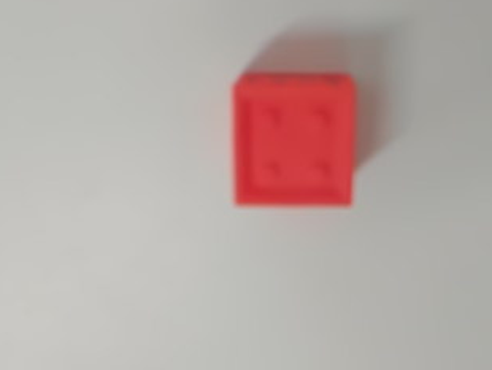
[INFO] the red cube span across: 5.3 cm.
